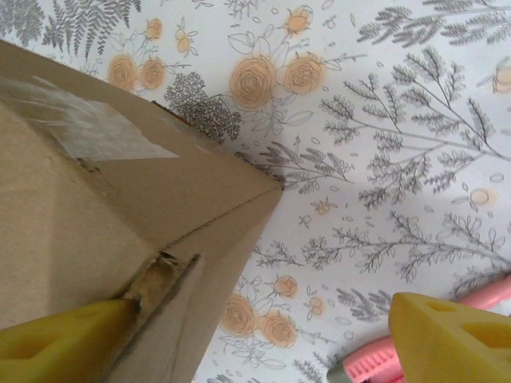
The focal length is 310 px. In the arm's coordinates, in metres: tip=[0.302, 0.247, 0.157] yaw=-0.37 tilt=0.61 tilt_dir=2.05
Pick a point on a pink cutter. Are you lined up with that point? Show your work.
Pink cutter: at (375, 363)
Spot straight below the gripper: (354, 232)
Offset right in the picture: about 0.016 m
Offset up in the picture: about -0.087 m
Picture right, in the arm's axes = (cos(yaw), sin(yaw)) = (cos(-0.37), sin(-0.37)) = (0.932, -0.362)
Picture up, in the arm's axes = (-sin(yaw), cos(yaw)) = (0.362, 0.932)
Move = offset right * picture right + offset up * picture up = 0.016 * (0.932, -0.362) + (-0.087) * (0.362, 0.932) = (-0.017, -0.087) m
Goal = tip + move = (0.302, 0.247) + (-0.017, -0.087) = (0.285, 0.160) m
Length of the move = sqrt((-0.017)^2 + (-0.087)^2) = 0.089 m
Lined up (within 0.02 m)? 0.089 >= 0.02, so no
